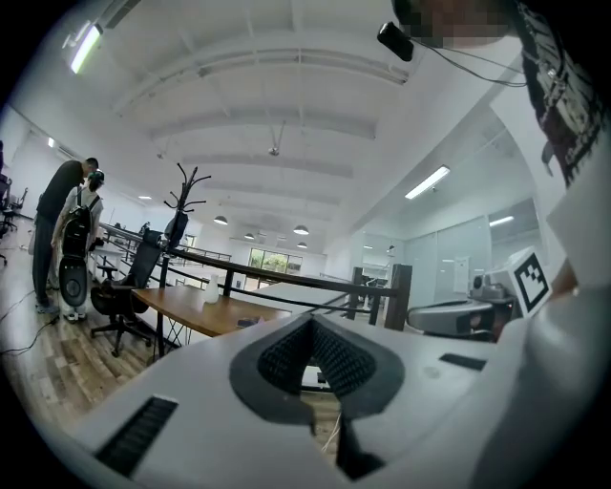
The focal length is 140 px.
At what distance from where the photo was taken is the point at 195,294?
91.7 centimetres

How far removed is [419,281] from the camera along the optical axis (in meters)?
2.95

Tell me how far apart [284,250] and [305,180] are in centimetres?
318.7

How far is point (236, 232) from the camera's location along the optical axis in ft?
20.55

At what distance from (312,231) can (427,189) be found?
474.1cm

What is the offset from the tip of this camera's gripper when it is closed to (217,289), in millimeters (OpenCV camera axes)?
(-649, 284, 798)

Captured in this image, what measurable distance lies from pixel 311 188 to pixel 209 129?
10.682 ft

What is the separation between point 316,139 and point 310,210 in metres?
3.08

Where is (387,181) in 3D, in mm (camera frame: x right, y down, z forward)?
(1064, -807, 1675)

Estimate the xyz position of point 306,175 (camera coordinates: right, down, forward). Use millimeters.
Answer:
(9, -1927, 3865)

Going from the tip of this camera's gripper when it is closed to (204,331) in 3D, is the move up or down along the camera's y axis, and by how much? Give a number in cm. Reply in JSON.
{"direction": "down", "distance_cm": 36.7}

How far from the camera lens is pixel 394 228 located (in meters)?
3.66

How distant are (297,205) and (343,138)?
3.20m

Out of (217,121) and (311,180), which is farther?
(311,180)

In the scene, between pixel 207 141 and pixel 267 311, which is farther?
pixel 207 141

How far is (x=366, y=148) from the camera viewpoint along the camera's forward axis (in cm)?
268.4

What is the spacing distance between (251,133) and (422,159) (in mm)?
3317

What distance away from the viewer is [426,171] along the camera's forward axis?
3.594ft

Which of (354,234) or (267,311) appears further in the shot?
(354,234)

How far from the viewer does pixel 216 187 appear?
4.75 meters

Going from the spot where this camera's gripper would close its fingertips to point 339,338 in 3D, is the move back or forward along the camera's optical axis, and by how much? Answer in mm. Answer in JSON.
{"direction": "back", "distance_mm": 34}

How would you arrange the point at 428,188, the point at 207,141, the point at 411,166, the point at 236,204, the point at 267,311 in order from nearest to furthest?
the point at 267,311 → the point at 411,166 → the point at 428,188 → the point at 207,141 → the point at 236,204

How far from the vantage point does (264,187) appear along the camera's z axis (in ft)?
15.56

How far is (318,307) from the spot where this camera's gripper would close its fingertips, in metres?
1.24

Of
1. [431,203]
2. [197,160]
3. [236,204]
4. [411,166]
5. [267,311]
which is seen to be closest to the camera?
[267,311]

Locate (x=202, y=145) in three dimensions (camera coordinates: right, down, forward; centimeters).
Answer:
(-282.4, -265.4, 296.7)

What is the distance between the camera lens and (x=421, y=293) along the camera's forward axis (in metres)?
2.79
